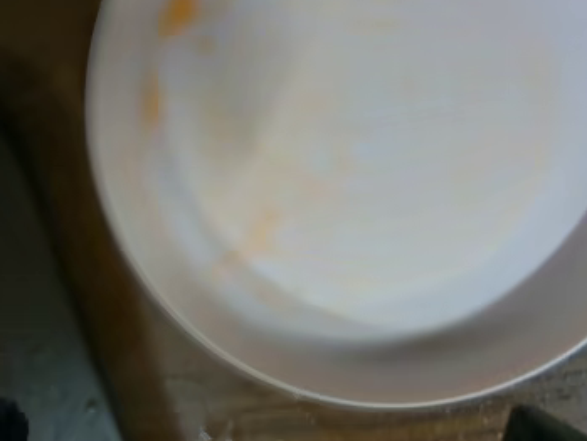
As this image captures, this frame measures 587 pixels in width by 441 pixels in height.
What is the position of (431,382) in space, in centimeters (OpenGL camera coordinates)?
(5.1, -6.0, -20.5)

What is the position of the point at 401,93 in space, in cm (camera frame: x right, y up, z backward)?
(3.7, 4.3, -19.0)

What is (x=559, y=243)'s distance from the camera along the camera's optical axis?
0.622 feet

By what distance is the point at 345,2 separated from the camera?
0.609 ft

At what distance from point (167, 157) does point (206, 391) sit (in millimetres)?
104

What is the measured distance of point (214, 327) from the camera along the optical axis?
20.8 cm

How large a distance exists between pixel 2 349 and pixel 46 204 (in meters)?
0.08

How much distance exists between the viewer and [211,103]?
202mm

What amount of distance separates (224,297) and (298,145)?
0.07 m

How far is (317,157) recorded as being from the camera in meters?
0.20

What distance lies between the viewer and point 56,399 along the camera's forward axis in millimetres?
255

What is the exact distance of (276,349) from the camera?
0.21 meters

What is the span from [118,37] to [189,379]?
0.473 ft

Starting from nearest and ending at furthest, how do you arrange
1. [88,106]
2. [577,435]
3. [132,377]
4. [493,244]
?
[577,435] < [493,244] < [88,106] < [132,377]

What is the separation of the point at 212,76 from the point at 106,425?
16.9 cm

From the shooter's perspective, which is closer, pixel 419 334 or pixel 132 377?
pixel 419 334

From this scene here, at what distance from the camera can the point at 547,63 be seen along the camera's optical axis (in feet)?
0.58

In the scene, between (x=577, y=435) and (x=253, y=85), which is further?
(x=253, y=85)

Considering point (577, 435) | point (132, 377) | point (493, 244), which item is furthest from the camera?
point (132, 377)

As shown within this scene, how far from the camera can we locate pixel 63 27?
218 mm

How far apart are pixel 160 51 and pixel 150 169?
1.72 inches

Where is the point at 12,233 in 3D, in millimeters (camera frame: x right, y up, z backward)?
(-129, -6, -243)
